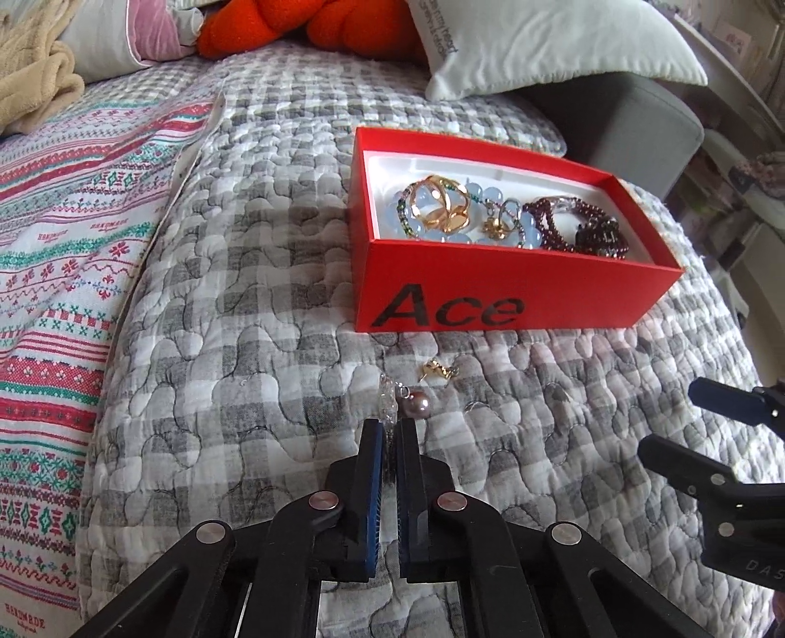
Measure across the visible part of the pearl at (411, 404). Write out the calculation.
Real size ≈ 1.3 cm
Edge pixels: (399, 405), (430, 403)
Size in pixels = √((430 − 399)² + (405 − 403)²) = 31 px
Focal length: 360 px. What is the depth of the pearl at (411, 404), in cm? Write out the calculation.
Depth = focal length × real size ÷ size in pixels = 360 × 1.3 ÷ 31 = 15.1 cm
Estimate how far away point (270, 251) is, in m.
0.187
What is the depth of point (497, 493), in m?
0.134
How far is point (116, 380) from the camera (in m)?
0.147
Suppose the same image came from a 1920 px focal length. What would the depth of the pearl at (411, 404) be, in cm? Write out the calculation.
Depth = focal length × real size ÷ size in pixels = 1920 × 1.3 ÷ 31 = 80.5 cm
